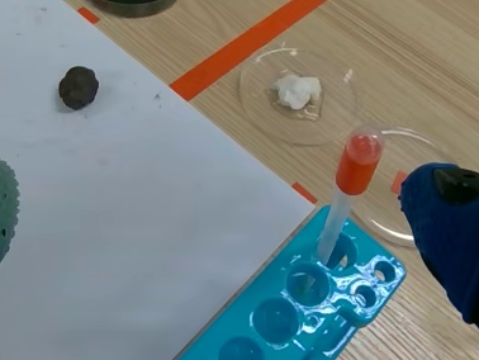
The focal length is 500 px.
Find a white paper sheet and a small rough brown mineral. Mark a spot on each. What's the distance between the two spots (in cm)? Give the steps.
White paper sheet: pixel (150, 217), depth: about 30.2 cm
Small rough brown mineral: pixel (79, 84), depth: about 32.5 cm
Offset in the image plane: about 10.0 cm
Depth offset = 32.5 - 30.2 = 2.3 cm
Distance = sqrt(offset in the image plane^2 + depth offset^2) = sqrt(10.0^2 + 2.3^2) = 10.3 cm
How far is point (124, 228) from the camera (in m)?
0.295
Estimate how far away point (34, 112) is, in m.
0.327
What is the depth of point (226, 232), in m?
0.304
